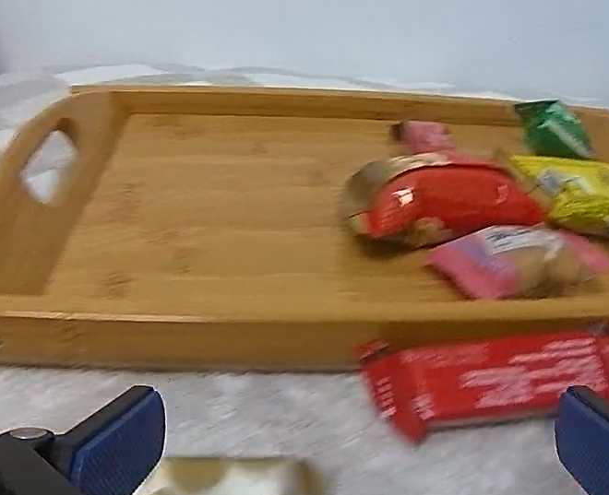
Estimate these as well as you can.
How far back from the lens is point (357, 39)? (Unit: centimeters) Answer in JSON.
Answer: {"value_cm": 67.1}
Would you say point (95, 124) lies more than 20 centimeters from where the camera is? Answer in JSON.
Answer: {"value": true}
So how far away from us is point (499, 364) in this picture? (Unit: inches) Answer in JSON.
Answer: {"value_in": 8.5}
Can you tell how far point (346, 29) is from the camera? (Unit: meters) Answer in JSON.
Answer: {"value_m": 0.667}
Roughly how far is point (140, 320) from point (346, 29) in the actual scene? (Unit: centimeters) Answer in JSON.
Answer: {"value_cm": 51.7}
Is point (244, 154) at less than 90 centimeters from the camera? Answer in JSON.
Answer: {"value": true}
